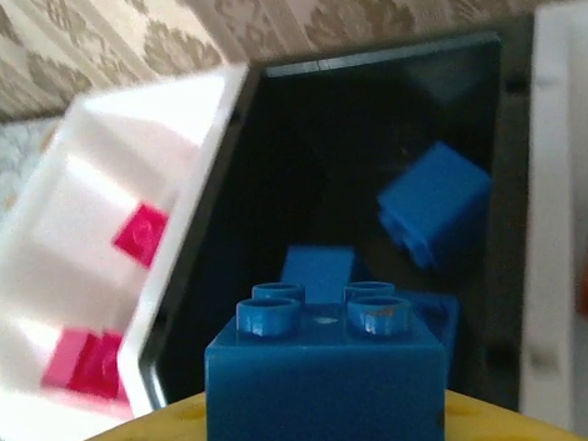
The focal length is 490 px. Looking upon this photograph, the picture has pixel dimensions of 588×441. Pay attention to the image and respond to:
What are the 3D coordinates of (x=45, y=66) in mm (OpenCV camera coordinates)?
(-211, -131, 426)

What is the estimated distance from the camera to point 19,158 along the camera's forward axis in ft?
1.489

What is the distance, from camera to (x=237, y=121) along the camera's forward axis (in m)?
0.209

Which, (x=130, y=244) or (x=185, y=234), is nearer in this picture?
(x=185, y=234)

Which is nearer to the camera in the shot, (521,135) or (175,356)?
(521,135)

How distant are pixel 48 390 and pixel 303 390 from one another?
0.741 ft

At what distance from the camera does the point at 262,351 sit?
0.064m

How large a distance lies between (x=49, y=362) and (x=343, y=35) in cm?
25.0

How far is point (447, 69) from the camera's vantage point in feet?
0.614

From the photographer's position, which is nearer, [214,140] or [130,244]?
[214,140]

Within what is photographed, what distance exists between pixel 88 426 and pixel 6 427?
0.061m

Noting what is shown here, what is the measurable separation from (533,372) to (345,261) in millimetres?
99

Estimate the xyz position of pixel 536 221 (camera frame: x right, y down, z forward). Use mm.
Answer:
(66, 0, 130)

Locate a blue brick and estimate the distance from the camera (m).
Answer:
[322,410], 0.064 m

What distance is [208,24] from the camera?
1.078 ft

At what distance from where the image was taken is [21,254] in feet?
0.818

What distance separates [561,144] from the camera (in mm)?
139

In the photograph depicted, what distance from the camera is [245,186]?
8.13 inches
